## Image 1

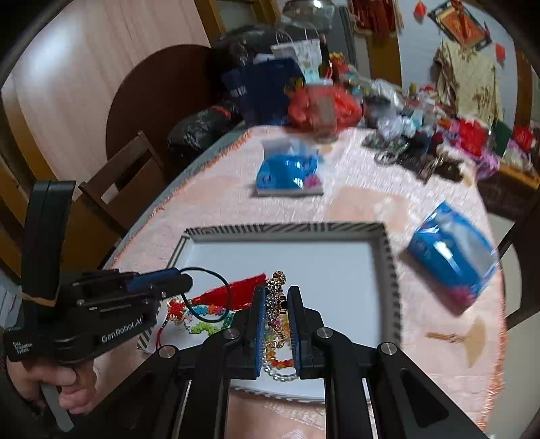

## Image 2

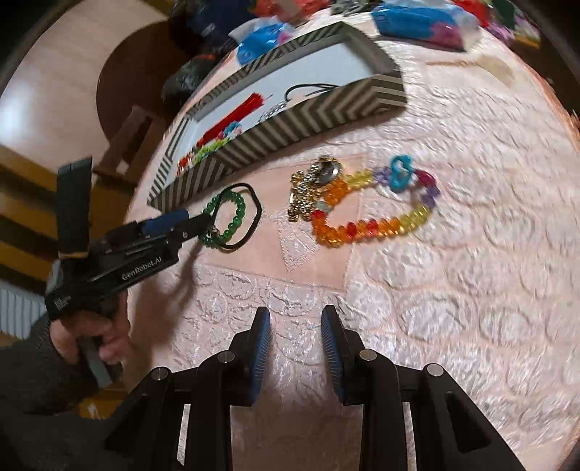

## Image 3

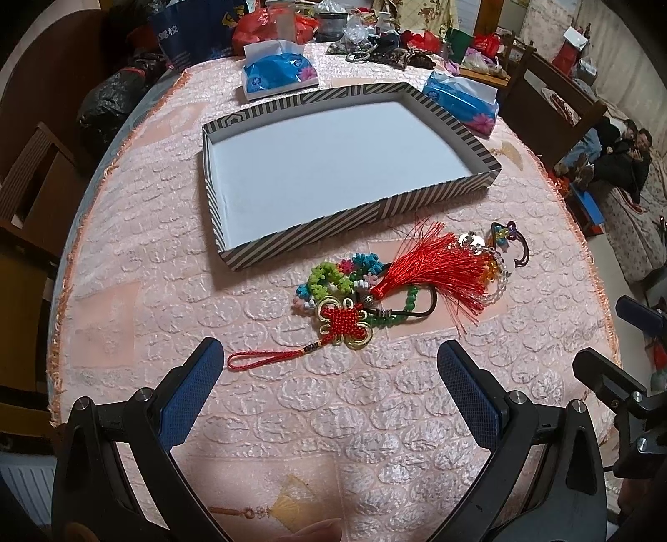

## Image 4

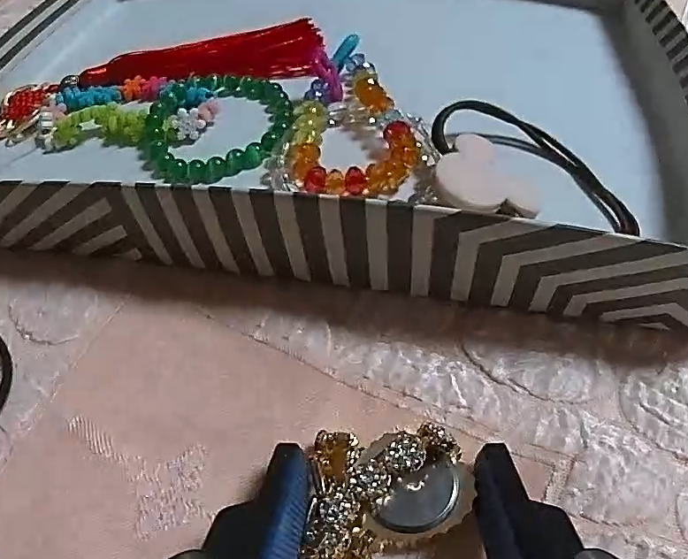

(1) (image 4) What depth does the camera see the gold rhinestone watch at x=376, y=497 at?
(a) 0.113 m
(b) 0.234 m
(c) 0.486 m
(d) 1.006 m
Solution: (a) 0.113 m
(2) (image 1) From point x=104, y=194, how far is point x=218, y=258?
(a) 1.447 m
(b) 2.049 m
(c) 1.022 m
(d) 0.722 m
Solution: (d) 0.722 m
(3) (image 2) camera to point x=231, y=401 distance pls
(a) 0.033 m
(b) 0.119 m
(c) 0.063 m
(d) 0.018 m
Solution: (c) 0.063 m
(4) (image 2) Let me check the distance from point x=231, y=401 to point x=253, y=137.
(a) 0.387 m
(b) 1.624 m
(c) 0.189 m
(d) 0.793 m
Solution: (c) 0.189 m
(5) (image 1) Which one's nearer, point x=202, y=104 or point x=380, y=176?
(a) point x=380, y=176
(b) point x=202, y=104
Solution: (a) point x=380, y=176
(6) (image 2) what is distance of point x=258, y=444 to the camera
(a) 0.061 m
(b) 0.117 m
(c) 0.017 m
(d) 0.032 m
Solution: (b) 0.117 m
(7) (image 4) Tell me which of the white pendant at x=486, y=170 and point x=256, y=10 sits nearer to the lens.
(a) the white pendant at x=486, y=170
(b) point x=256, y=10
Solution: (a) the white pendant at x=486, y=170
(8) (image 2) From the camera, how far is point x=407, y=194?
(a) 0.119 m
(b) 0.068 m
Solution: (a) 0.119 m
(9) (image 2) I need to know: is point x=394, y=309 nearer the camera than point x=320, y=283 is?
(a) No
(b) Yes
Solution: (b) Yes
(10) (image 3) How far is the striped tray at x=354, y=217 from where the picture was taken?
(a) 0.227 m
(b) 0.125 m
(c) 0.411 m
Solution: (a) 0.227 m
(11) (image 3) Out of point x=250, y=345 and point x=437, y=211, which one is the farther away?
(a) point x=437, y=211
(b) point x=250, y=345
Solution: (a) point x=437, y=211
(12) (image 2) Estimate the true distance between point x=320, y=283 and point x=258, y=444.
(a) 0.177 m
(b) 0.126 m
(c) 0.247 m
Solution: (b) 0.126 m
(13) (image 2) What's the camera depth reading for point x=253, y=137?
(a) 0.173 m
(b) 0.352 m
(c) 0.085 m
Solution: (a) 0.173 m
